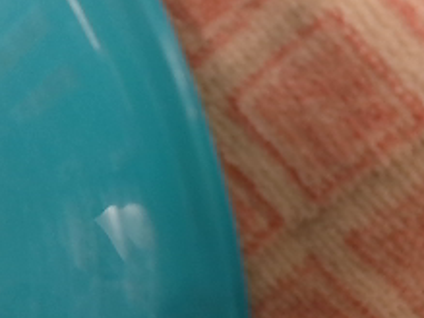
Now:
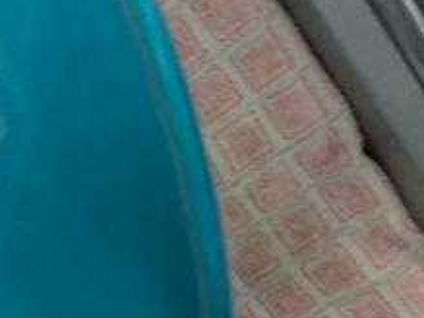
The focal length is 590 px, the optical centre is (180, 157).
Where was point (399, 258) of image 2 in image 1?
out of view
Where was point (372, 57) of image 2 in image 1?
out of view
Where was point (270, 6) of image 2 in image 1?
out of view
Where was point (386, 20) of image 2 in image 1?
out of view
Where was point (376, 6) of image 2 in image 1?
out of view
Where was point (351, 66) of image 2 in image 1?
out of view
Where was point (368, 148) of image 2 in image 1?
out of view
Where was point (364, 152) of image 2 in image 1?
out of view
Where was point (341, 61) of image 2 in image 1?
out of view
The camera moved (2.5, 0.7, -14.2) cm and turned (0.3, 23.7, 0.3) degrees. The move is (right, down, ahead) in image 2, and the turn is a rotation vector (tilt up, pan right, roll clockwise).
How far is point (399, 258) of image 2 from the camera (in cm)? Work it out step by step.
Match in image 1: out of view, so can't triangulate
Depth by eye ≈ 22.2 cm
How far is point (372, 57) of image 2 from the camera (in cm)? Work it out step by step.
Match in image 1: out of view, so can't triangulate
Depth by eye ≈ 19.0 cm
